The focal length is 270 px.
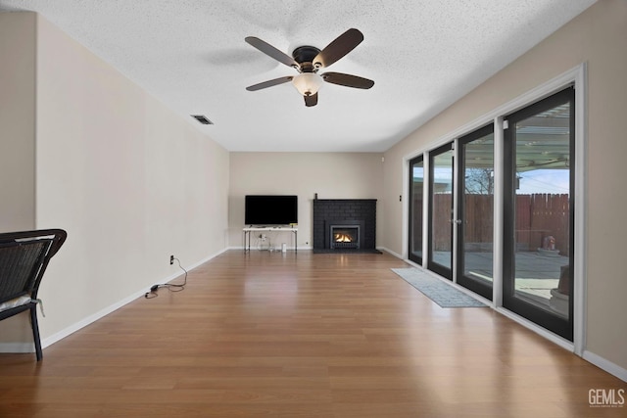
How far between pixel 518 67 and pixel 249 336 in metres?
3.40

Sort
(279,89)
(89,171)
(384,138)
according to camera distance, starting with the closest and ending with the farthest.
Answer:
(89,171) → (279,89) → (384,138)

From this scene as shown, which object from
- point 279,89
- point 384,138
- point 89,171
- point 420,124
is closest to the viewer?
point 89,171

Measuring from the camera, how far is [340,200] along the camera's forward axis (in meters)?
6.79

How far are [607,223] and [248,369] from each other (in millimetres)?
2510

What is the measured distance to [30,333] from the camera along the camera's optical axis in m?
1.92

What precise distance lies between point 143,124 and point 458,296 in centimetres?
428

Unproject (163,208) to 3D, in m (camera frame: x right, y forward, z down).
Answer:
(-2.05, 3.62, -0.01)

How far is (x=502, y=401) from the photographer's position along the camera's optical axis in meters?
1.46

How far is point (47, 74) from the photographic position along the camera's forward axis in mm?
2021

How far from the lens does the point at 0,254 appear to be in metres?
1.49

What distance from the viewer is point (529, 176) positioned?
2482mm

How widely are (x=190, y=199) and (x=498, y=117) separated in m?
4.41

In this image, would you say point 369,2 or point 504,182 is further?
point 504,182

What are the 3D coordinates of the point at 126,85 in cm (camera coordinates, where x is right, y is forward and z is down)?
(-202, 288, -133)

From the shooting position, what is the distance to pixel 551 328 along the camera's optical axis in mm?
2184

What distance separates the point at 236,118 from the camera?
13.9 feet

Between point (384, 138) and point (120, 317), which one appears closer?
point (120, 317)

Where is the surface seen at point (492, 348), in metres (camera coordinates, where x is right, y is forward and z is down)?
(1.35, 2.01, 1.06)

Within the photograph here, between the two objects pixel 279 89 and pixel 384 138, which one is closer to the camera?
pixel 279 89

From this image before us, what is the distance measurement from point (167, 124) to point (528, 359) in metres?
4.57

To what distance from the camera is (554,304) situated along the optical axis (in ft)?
7.36

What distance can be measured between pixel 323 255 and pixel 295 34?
4.60 metres
